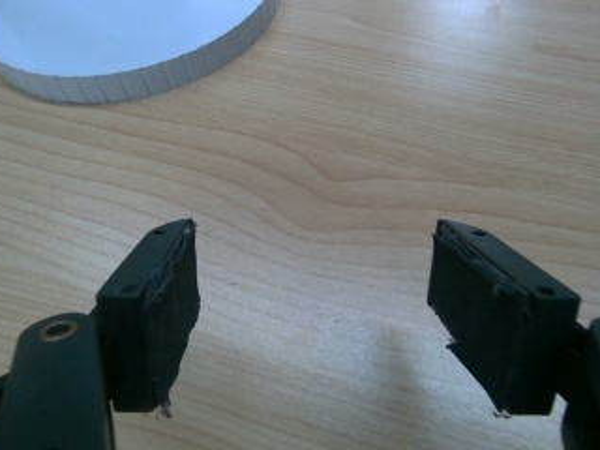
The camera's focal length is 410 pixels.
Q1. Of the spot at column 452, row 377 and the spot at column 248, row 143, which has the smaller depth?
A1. the spot at column 452, row 377

